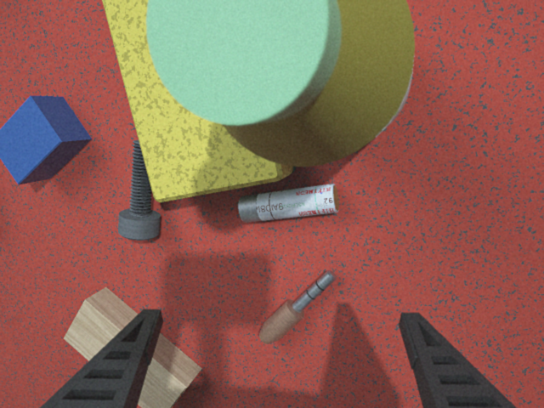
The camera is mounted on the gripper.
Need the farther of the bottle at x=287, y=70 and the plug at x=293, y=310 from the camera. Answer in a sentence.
Of the bottle at x=287, y=70 and the plug at x=293, y=310, the more distant from the viewpoint is the plug.
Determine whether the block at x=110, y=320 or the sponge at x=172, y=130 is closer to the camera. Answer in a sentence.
Looking at the block at x=110, y=320 and the sponge at x=172, y=130, what sits nearer the lens is the sponge.
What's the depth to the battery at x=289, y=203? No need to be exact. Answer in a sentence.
From where the picture was taken, the battery at x=289, y=203 is about 21 cm away.
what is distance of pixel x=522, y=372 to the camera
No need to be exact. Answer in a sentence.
In camera coordinates, pixel x=522, y=372 has a depth of 20 cm.
